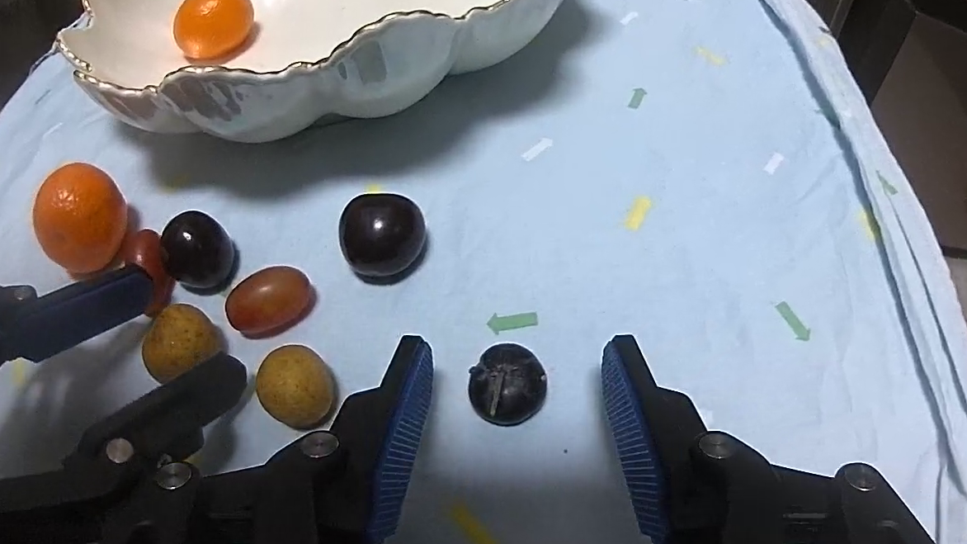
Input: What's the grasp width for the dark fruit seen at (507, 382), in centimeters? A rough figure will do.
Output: ~2 centimeters
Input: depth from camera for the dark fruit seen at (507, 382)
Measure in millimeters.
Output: ~125 millimeters
